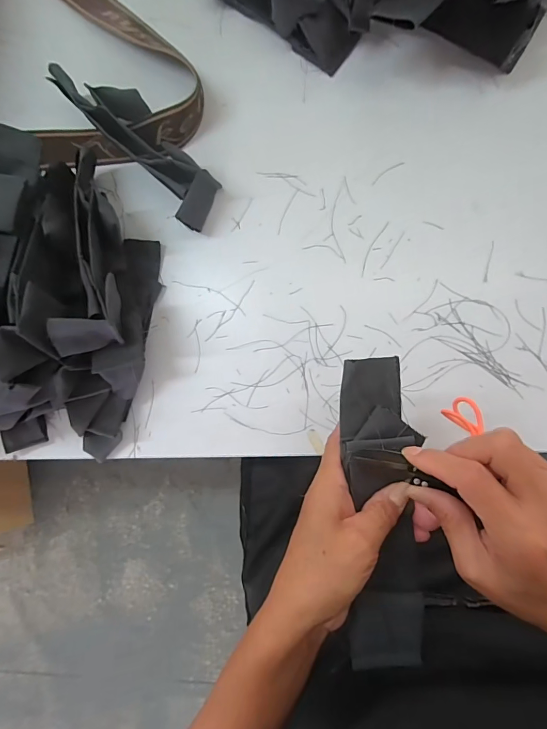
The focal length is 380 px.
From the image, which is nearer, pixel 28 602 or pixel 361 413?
pixel 361 413

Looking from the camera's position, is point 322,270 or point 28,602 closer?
point 322,270

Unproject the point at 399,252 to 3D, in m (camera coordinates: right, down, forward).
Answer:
(0.119, -0.106, 0.365)

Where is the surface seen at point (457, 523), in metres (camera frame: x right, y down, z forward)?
(0.104, 0.089, 0.215)

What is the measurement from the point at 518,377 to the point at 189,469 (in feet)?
3.463

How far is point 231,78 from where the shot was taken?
397 millimetres

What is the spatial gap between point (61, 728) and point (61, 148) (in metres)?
1.880

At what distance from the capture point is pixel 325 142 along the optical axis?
37.8 cm

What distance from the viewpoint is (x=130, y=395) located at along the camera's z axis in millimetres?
381

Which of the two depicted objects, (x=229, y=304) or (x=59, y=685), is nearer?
(x=229, y=304)

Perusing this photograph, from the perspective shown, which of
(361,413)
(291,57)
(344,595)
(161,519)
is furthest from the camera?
(161,519)

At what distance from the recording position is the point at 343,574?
210 millimetres

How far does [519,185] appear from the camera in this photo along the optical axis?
348 mm

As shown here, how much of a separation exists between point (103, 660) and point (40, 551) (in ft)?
1.401

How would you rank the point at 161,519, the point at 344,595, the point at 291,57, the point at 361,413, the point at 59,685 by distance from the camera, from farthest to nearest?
1. the point at 59,685
2. the point at 161,519
3. the point at 291,57
4. the point at 361,413
5. the point at 344,595

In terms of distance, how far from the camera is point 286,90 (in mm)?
386

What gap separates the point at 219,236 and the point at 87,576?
4.468 feet

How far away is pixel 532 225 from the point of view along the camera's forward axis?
13.60 inches

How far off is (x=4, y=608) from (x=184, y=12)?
1.791 m

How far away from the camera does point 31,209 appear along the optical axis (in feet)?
1.133

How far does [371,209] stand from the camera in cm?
37.0

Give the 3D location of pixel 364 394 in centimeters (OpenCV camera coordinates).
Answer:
(5.8, 1.9, 24.7)

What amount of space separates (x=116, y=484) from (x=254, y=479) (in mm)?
967
